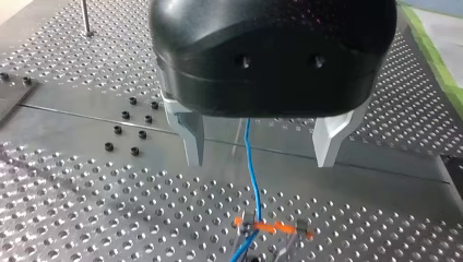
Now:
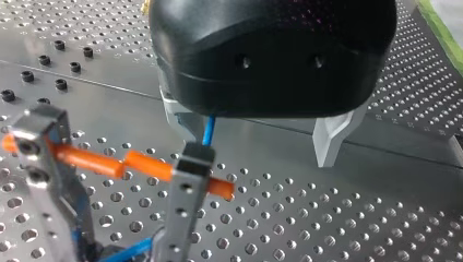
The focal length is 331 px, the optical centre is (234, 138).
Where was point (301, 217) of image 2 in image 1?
[325, 228]
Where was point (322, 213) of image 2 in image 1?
[339, 224]
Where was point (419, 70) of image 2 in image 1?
[412, 96]
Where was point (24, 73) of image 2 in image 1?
[113, 128]
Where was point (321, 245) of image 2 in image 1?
[340, 247]
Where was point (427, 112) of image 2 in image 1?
[418, 136]
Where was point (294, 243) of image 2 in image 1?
[320, 247]
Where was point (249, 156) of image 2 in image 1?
[282, 183]
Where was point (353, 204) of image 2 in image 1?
[361, 216]
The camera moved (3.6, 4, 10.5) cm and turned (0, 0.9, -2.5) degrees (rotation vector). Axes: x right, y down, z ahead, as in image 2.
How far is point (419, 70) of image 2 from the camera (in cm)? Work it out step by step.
Match in image 1: (412, 96)
Lens distortion: small
Corrected for the turn = (412, 96) rotated by (0, -0.9, 2.5) degrees = (407, 104)
Shift in y = 104 − 70 = 34 px
Pixels from centre = 104 − 138 = -34 px
Depth = (focal length × move down − pixels from centre × move ahead) / shift = (331 × 4 − (-34) × 10.5) / 34 = (1324 − (-357)) / 34 = 1681 / 34 = 49.4 cm
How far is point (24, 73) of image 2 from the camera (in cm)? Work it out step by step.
Match in image 1: (113, 128)
Lens distortion: small
Corrected for the turn = (113, 128) rotated by (0, -0.9, 2.5) degrees = (108, 123)
Shift in x = 108 − 24 = 84 px
Pixels from centre = 108 − 234 = -126 px
Depth = (focal length × move right − pixels from centre × move ahead) / shift = (331 × 3.6 − (-126) × 10.5) / 84 = (1191.6 − (-1323)) / 84 = 2514.6 / 84 = 29.9 cm
